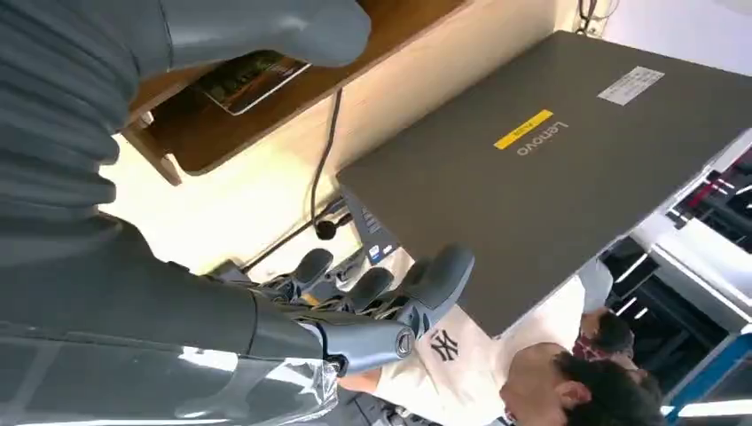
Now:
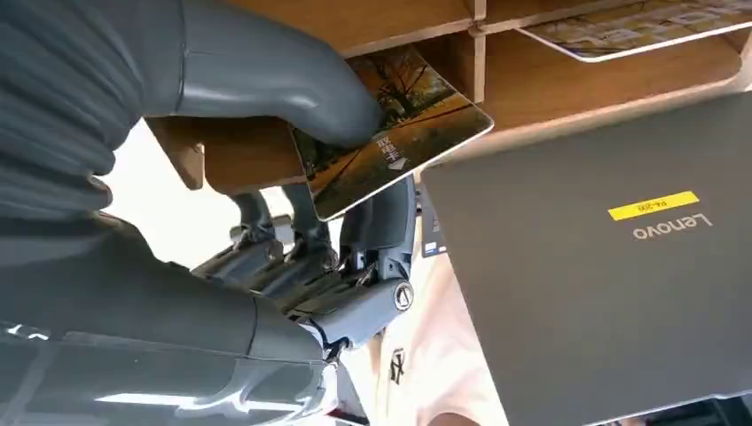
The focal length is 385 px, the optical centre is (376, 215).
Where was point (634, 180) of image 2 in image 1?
[504, 117]
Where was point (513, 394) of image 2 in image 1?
[478, 306]
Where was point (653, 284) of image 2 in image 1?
[547, 181]
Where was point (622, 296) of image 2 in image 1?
[529, 199]
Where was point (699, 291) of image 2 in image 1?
[579, 172]
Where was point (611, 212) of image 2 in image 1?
[496, 145]
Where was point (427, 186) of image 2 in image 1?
[350, 186]
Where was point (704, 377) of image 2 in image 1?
[606, 227]
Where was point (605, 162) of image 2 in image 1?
[478, 113]
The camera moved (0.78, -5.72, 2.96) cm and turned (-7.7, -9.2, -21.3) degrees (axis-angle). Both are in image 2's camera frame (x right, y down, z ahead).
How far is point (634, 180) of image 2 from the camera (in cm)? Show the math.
In image 1: (504, 117)
Lens distortion: small
Without the rotation = (504, 117) rotated by (7.7, 9.2, 21.3) degrees = (624, 124)
Disparity in y = 124 - 180 = -56 px
Pixels from centre = 124 - 215 = -91 px
Depth = (focal length · move down - pixels from centre · move ahead) / disparity = (385 · (-5.72) - (-91) · 2.96) / (-56) = (-2202.2 - (-269.36)) / (-56) = -1932.84 / (-56) = 34.5 cm
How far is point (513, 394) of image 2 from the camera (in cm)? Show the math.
In image 1: (478, 306)
Lens distortion: small
Without the rotation = (478, 306) rotated by (7.7, 9.2, 21.3) degrees = (510, 300)
Disparity in y = 300 - 394 = -94 px
Pixels from centre = 300 - 215 = 85 px
Depth = (focal length · move down - pixels from centre · move ahead) / disparity = (385 · (-5.72) - 85 · 2.96) / (-94) = (-2202.2 - 251.6) / (-94) = -2453.8 / (-94) = 26.1 cm
